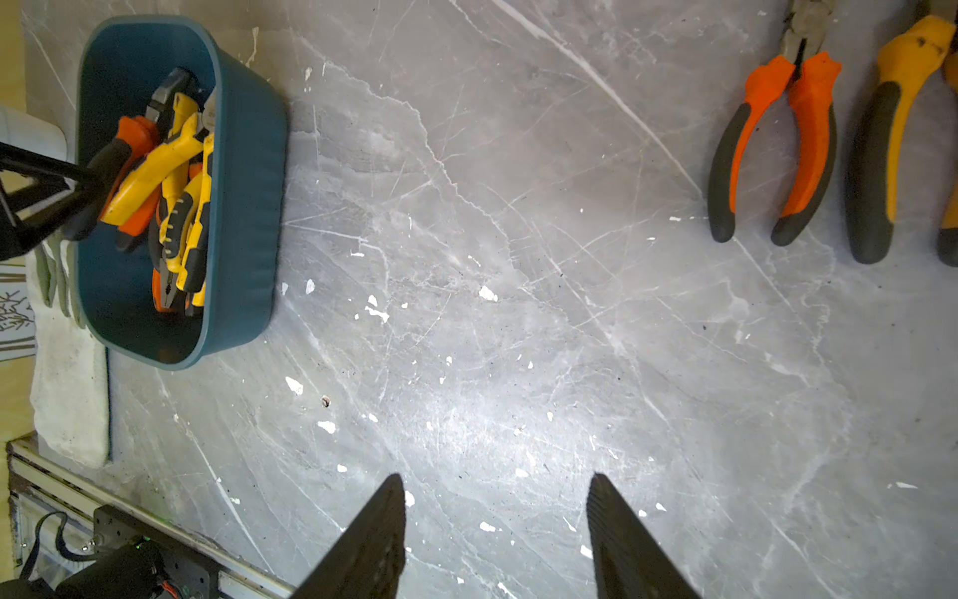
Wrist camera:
Question: If the image were rotated a full 360 degrees, which side would the teal storage box at x=134, y=51 be on, left or right?
A: right
B: left
Answer: B

Question: Would turning the camera right reduce the error in centring the teal storage box at x=134, y=51?
A: yes
B: no
Answer: B

